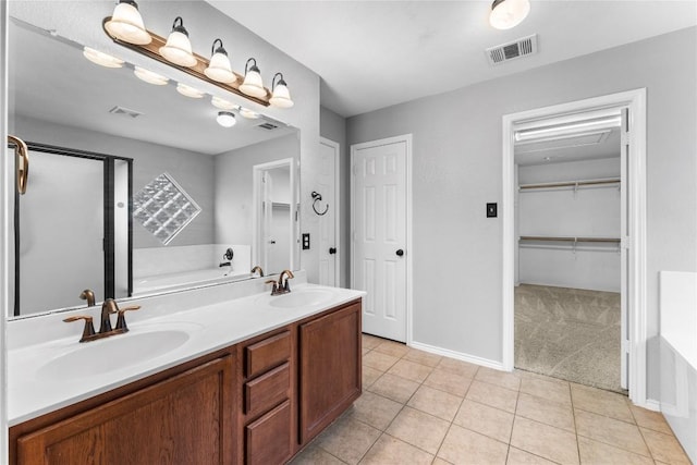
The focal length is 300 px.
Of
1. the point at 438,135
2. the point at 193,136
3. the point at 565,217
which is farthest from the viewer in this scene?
the point at 565,217

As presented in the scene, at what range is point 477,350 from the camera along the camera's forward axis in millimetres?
2658

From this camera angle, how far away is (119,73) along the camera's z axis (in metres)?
1.35

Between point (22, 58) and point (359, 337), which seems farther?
point (359, 337)

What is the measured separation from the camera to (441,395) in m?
2.17

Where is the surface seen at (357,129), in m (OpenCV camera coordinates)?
(0.11, -1.18, 3.37)

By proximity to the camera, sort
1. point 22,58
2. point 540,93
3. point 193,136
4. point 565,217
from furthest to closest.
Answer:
point 565,217
point 540,93
point 193,136
point 22,58

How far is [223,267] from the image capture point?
1823 millimetres

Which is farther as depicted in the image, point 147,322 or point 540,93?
point 540,93

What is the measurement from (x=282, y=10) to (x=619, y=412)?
11.0 feet

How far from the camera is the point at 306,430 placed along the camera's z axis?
153 cm

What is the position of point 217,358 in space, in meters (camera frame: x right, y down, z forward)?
(-0.51, 0.49, 1.14)

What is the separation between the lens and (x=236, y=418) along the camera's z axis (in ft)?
3.96

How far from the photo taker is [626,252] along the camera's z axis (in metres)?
2.18

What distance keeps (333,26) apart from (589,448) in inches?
115

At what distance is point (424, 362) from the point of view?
2717mm

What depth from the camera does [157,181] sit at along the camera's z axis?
152 cm

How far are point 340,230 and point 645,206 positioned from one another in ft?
8.17

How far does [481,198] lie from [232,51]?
221cm

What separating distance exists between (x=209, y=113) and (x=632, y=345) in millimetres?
3193

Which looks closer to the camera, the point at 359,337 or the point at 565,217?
the point at 359,337

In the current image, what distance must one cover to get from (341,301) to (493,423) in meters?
1.26

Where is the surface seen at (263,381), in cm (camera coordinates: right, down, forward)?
(-38, 66, 130)
